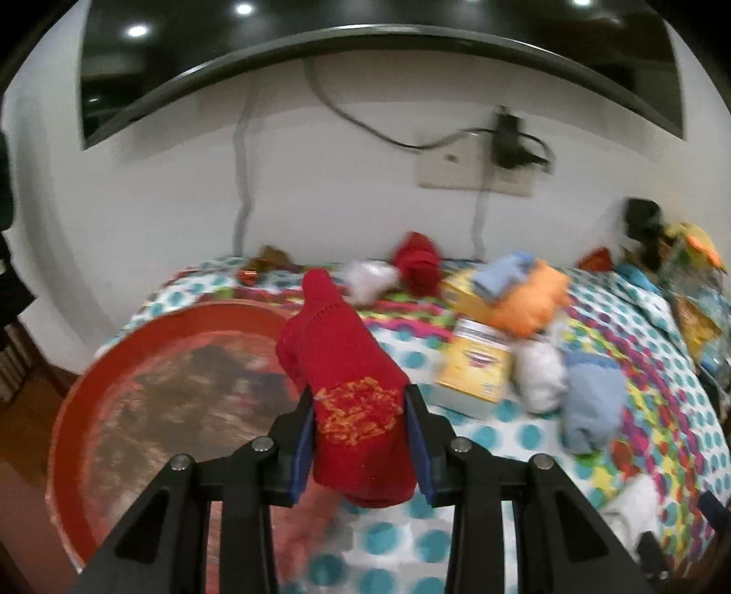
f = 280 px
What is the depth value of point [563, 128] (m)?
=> 0.259 m.
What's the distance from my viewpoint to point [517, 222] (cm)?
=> 36.6 cm.
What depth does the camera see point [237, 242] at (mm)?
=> 426 mm.
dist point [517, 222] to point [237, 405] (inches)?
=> 17.3 in.
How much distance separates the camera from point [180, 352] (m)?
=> 0.288 m.
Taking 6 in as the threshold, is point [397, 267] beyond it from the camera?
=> Yes.
